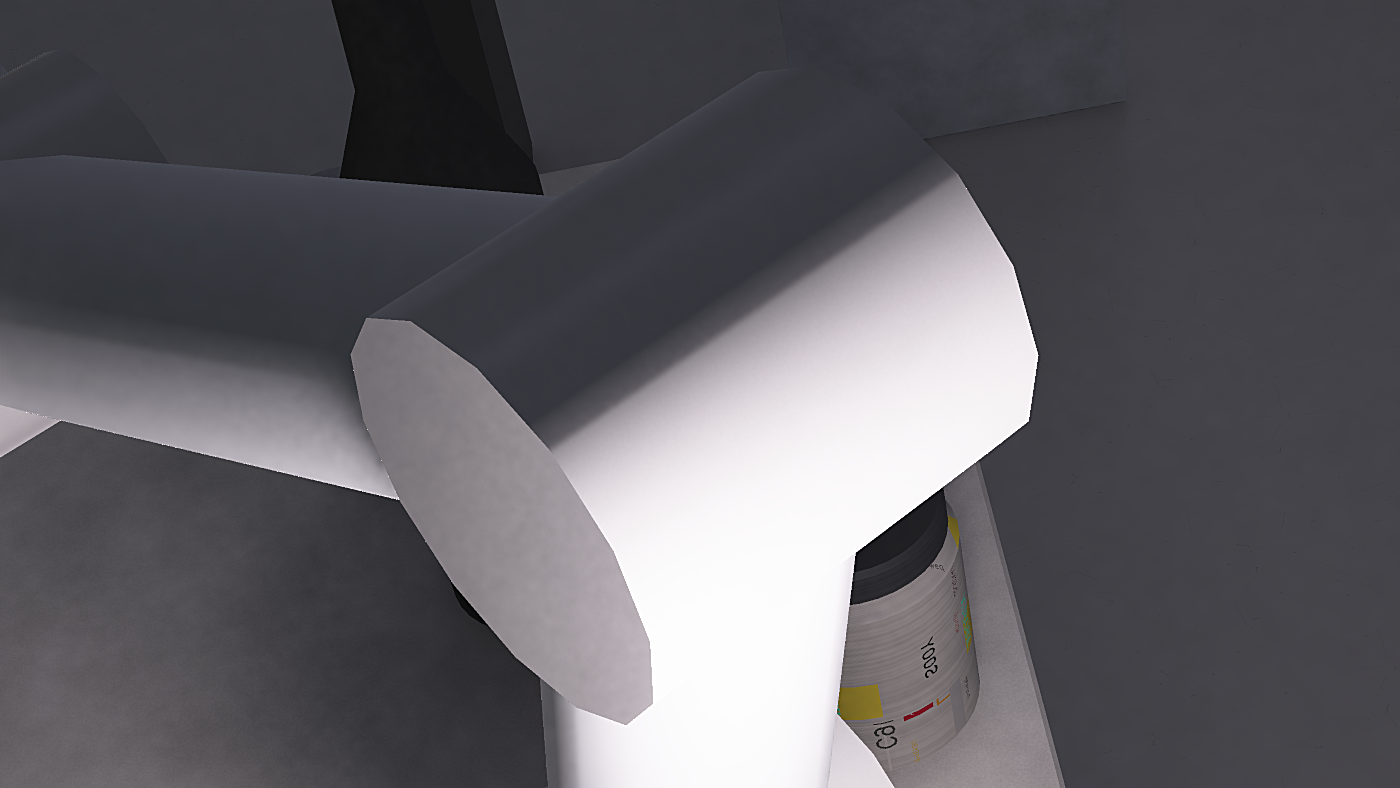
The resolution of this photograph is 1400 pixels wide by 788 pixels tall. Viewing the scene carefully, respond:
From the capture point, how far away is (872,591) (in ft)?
2.675

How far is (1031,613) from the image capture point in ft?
7.193

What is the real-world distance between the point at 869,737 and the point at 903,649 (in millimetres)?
43

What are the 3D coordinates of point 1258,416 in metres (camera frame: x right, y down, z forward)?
(0.538, 0.022, 2.337)

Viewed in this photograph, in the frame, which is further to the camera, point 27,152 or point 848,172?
point 27,152

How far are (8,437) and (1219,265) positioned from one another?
1.993 m

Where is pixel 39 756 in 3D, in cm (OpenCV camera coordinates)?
(-26.0, 14.3, 95.5)

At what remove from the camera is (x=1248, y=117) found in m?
2.702

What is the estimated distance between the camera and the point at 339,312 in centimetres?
50.8

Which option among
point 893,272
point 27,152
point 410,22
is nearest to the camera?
point 893,272

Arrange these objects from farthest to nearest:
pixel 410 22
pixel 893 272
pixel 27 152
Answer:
pixel 410 22 → pixel 27 152 → pixel 893 272

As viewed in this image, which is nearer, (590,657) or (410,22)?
(590,657)

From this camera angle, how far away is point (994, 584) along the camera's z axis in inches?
36.91

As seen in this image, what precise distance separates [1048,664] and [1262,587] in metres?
0.208

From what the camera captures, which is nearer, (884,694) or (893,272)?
(893,272)

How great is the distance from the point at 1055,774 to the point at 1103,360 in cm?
160.7

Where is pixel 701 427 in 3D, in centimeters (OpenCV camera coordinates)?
(0.0, 0.6, 43.2)

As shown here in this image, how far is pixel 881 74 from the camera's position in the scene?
2709mm

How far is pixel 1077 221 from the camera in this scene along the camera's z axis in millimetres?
2613

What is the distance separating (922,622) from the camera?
830 mm

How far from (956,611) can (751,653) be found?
356mm

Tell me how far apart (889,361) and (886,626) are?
0.383 metres

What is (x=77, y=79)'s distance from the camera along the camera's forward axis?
66.9 centimetres
